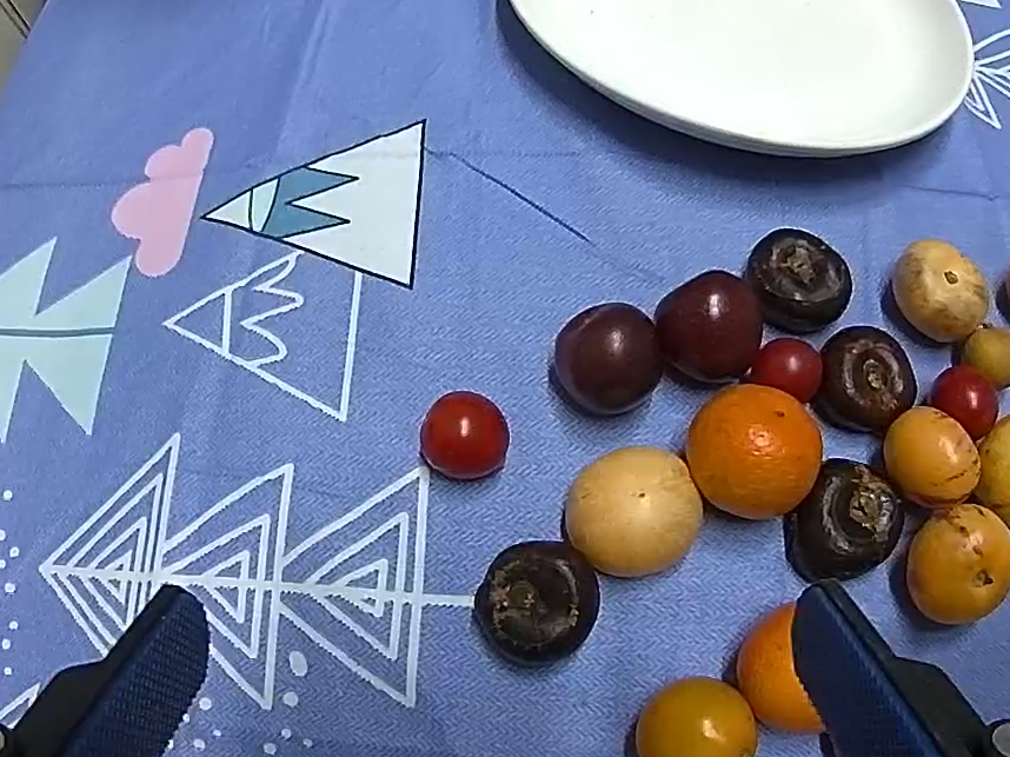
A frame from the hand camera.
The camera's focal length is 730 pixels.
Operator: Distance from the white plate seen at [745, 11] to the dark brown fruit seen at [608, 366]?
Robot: Roughly 24.1 cm in a straight line.
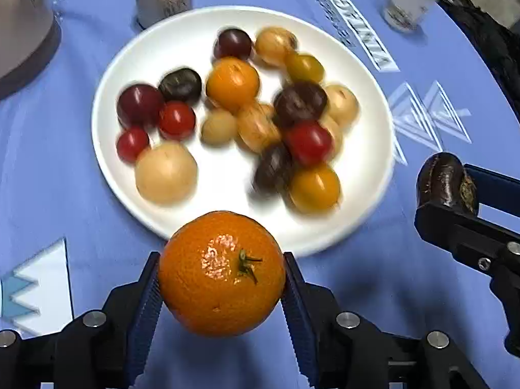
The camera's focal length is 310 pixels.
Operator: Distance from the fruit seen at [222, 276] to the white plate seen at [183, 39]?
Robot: Roughly 26.7 cm in a straight line.
